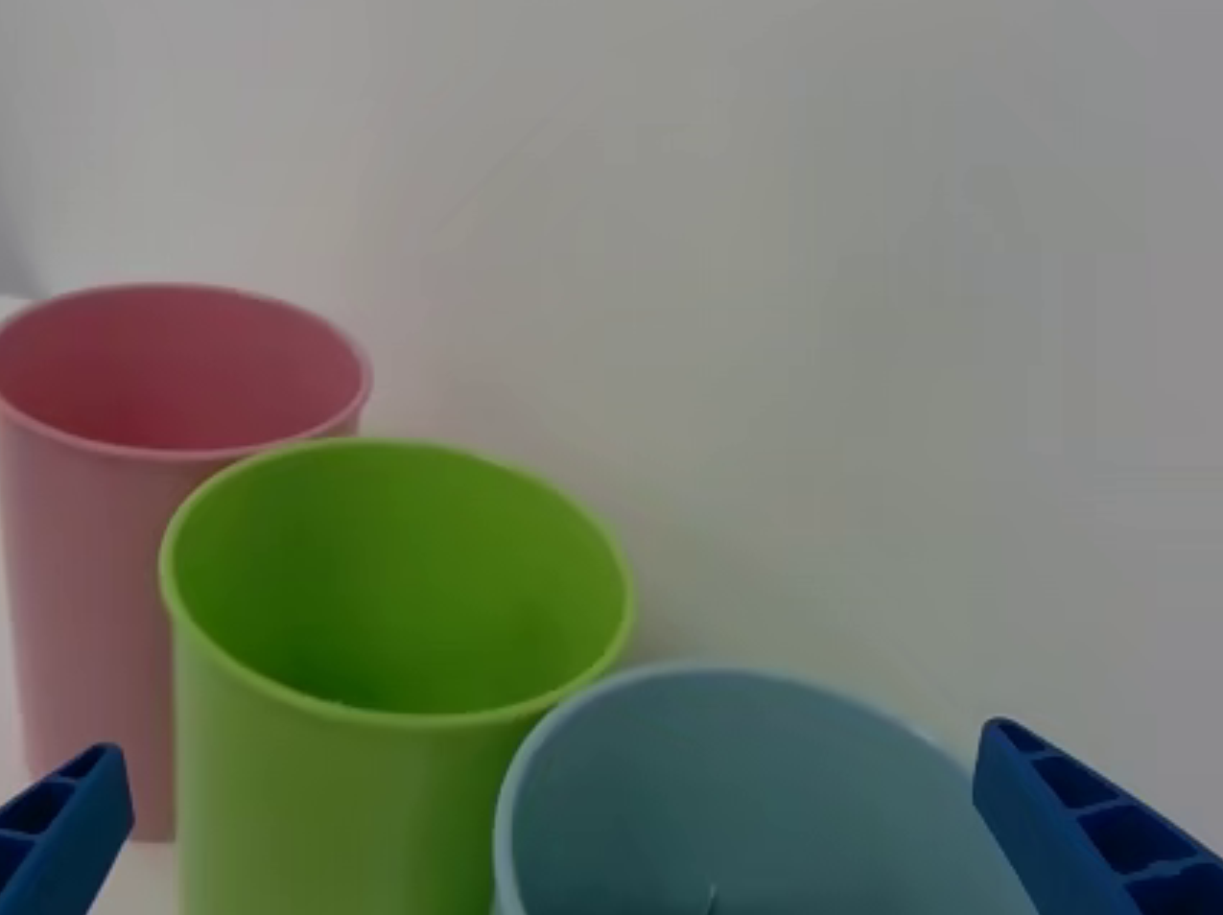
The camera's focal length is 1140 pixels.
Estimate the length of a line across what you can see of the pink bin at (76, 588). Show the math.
Physical span: about 22.3 cm
Edges: (21, 712), (213, 288)
Span in the image = sqrt((213 - 21)^2 + (712 - 288)^2) = 465 px
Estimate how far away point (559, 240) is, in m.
0.55
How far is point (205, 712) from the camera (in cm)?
36.1
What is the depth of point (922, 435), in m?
0.44
